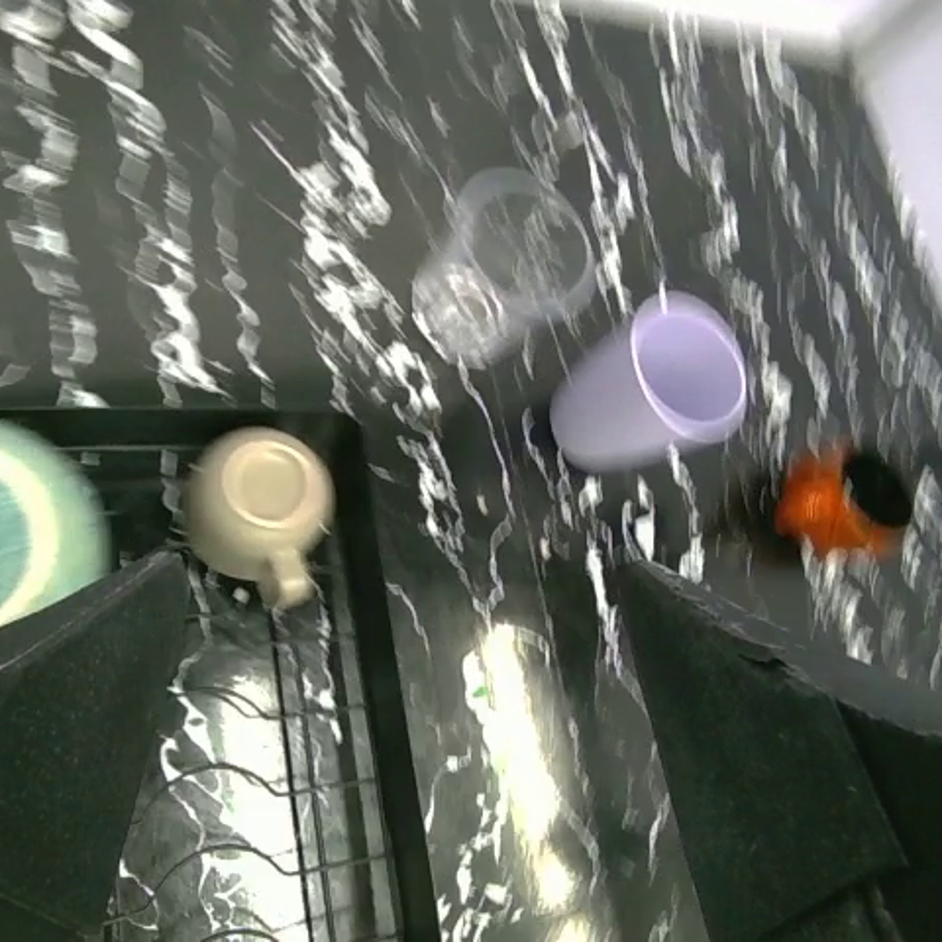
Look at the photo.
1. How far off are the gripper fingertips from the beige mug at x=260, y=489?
about 7.7 in
